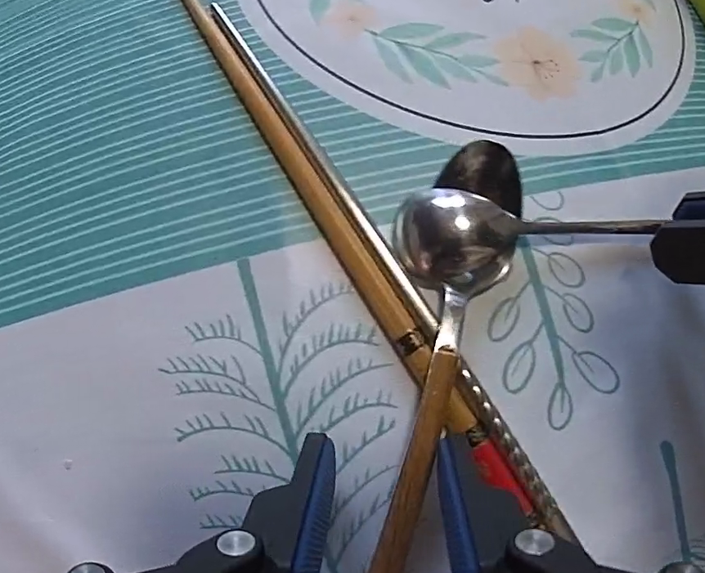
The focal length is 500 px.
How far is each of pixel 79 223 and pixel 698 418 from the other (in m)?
0.211

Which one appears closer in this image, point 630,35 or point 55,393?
point 55,393

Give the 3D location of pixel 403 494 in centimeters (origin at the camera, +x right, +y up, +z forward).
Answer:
(1.3, -5.5, 12.4)

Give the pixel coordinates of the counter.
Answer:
[33, 369]

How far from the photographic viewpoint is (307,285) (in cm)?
14.0

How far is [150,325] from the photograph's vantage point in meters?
0.137

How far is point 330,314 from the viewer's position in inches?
5.46

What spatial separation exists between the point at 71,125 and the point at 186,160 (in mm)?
50

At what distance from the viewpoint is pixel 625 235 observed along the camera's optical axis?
14.6 centimetres

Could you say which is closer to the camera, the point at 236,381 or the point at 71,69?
the point at 236,381

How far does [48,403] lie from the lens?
13.1 cm

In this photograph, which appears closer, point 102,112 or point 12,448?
point 12,448

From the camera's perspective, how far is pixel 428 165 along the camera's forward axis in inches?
5.86

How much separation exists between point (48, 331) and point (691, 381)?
20.6cm

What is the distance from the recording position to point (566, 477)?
130 millimetres

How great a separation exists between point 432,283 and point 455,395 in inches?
1.23

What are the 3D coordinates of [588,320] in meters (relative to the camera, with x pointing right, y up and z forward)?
(0.071, -0.010, 0.140)

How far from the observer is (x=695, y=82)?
0.163 m
